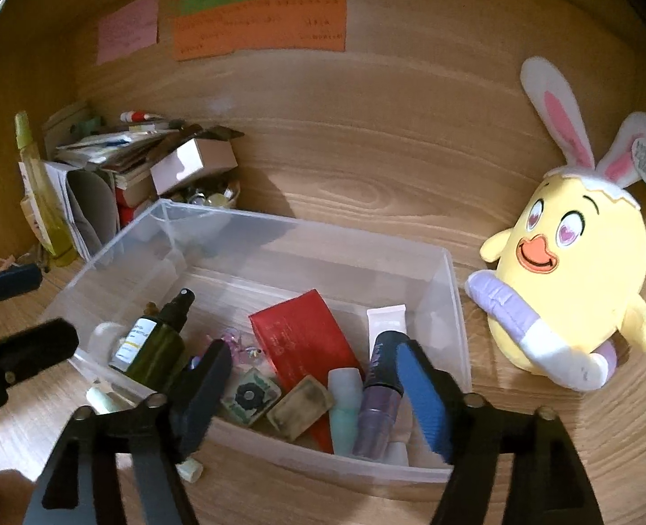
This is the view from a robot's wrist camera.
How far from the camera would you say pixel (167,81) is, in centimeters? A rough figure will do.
It's about 25 centimeters away.
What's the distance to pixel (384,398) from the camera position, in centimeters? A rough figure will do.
14 centimeters.
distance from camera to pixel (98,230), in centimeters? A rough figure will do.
I'd estimate 23 centimeters.
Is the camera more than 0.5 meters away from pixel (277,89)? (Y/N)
N
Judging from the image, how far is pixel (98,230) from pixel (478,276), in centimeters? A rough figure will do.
Roughly 38 centimeters in a straight line.
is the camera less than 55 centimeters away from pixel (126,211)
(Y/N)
Y
